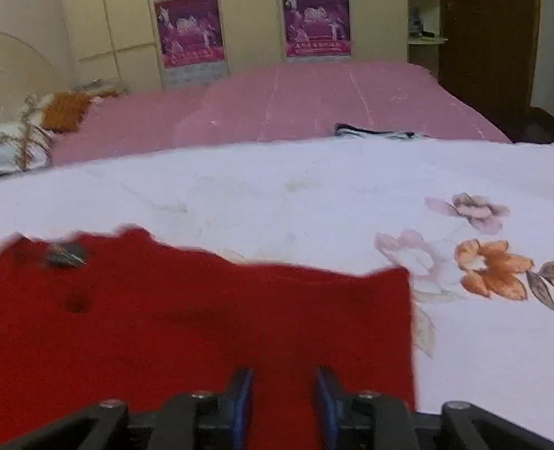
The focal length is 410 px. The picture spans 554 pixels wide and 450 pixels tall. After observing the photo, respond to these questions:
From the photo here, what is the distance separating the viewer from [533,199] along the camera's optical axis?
0.287 meters

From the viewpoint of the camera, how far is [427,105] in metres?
1.253

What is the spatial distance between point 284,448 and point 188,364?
0.056 m

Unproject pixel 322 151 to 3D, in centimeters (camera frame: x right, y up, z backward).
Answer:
(4.2, 6.9, -38.3)

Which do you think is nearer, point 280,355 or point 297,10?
point 280,355

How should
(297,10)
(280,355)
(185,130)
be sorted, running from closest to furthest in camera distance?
(280,355)
(185,130)
(297,10)

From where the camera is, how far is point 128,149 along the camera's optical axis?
4.389ft

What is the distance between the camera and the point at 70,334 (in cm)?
18.2

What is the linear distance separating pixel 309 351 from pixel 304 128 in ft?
3.270

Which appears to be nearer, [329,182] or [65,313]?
[65,313]

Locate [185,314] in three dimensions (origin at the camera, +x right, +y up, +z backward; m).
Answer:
(-0.043, -0.041, -0.186)

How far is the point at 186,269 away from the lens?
9.16 inches

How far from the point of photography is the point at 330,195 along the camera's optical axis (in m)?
0.313

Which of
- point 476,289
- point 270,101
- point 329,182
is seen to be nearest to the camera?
point 476,289

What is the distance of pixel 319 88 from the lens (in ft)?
4.842

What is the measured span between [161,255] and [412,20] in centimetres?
291.7

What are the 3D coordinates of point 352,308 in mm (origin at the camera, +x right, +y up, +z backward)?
(33, -36, -175)

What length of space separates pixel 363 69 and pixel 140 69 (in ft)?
4.848

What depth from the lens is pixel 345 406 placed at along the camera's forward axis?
3.86 inches

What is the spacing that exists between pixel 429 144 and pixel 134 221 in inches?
11.08

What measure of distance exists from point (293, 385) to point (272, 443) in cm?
2.5

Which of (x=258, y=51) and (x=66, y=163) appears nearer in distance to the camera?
(x=66, y=163)

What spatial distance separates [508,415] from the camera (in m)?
0.146
